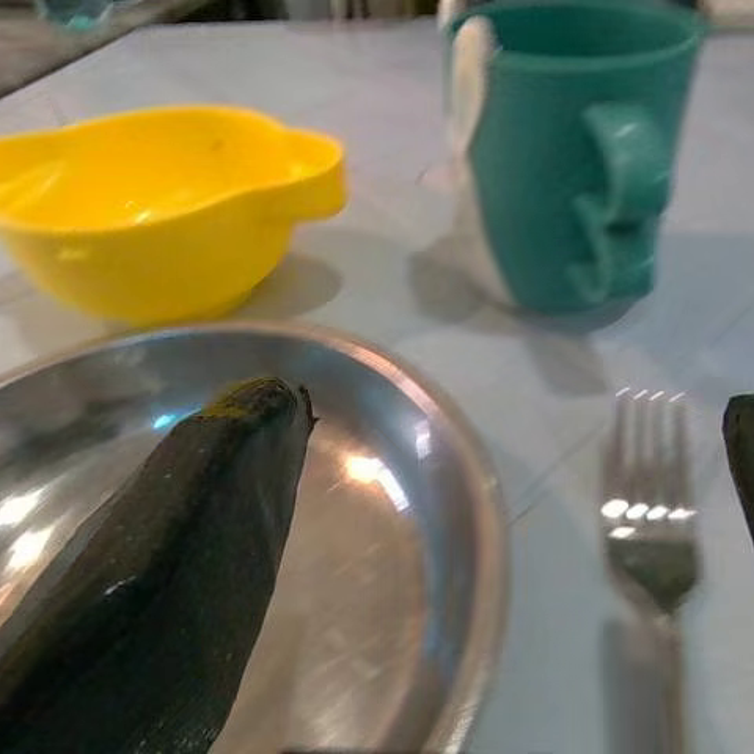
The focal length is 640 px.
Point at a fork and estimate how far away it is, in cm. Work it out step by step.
Position in the image: (652, 536)
Endpoints: (613, 572), (696, 569)
Size in the image = sqrt((696 - 613)**2 + (572 - 569)**2) = 83 px
Actual size ~ 2.0 cm
Distance = focal length * actual size / size in the image = 640 * 2.0 / 83 = 15.4 cm
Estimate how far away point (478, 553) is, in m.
0.137
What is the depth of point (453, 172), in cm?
21.4
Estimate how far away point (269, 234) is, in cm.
22.1
